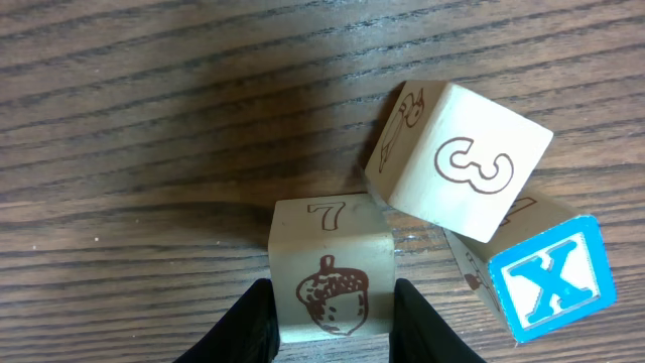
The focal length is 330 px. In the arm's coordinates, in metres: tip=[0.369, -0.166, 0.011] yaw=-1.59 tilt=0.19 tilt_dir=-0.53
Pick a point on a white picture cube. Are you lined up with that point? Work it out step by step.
White picture cube: pixel (460, 149)
Where the gripper would land: (320, 298)
Error right in the picture: about 0.029 m
Error up in the picture: about 0.046 m
Picture right, in the arm's axes = (cos(yaw), sin(yaw)) = (cos(-1.59), sin(-1.59)) = (-0.019, -1.000)
Picture up, in the arm's axes = (-sin(yaw), cos(yaw)) = (1.000, -0.019)
Move = error right * picture right + error up * picture up = 0.029 * (-0.019, -1.000) + 0.046 * (1.000, -0.019) = (0.045, -0.030) m
Target = tip + move = (0.369, -0.166) + (0.045, -0.030) = (0.414, -0.196) m
Length of the move = sqrt(0.045^2 + (-0.030)^2) = 0.054 m
Lined up (within 0.02 m)? 0.054 >= 0.02, so no
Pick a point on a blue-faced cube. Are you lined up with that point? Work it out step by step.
Blue-faced cube: pixel (538, 272)
Where the gripper would land: (320, 298)
Error right in the picture: about 0.056 m
Error up in the picture: about 0.013 m
Picture right, in the arm's axes = (cos(yaw), sin(yaw)) = (cos(-1.59), sin(-1.59)) = (-0.019, -1.000)
Picture up, in the arm's axes = (-sin(yaw), cos(yaw)) = (1.000, -0.019)
Move = error right * picture right + error up * picture up = 0.056 * (-0.019, -1.000) + 0.013 * (1.000, -0.019) = (0.012, -0.056) m
Target = tip + move = (0.369, -0.166) + (0.012, -0.056) = (0.381, -0.222) m
Length of the move = sqrt(0.012^2 + (-0.056)^2) = 0.057 m
Lined up (within 0.02 m)? 0.057 >= 0.02, so no
